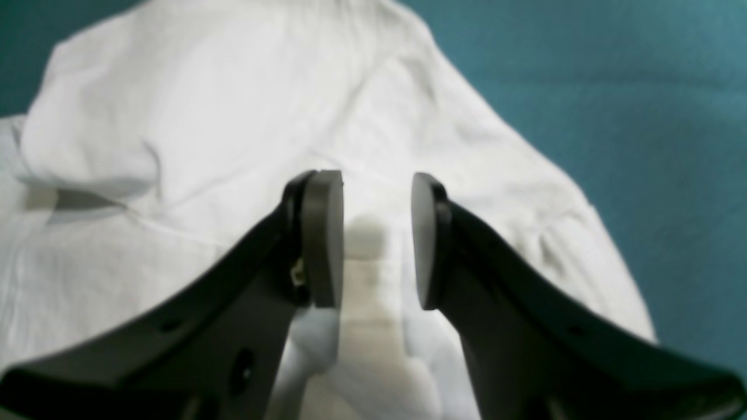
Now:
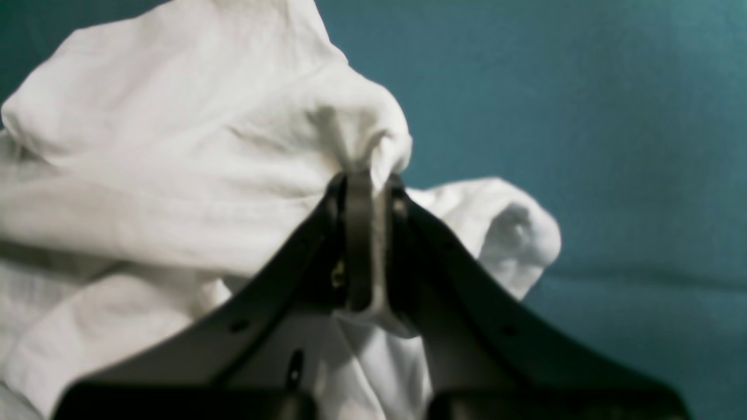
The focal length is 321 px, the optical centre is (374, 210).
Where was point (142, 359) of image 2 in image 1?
on the gripper
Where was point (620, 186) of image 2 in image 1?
out of view
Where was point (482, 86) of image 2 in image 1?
out of view
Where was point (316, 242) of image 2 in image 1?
on the gripper
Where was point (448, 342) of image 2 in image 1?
on the gripper
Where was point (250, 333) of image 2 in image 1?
on the gripper
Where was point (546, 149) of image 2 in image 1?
out of view
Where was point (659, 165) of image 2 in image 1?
out of view
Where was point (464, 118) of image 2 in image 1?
out of view
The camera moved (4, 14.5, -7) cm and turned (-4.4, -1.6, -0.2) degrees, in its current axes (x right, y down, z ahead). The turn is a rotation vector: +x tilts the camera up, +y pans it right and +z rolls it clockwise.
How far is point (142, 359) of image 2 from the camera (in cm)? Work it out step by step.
Match in image 1: it moves with the camera, so can't triangulate
Depth ≈ 4.9 cm
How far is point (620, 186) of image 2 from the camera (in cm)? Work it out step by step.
Match in image 1: out of view, so can't triangulate
Depth ≈ 15.7 cm
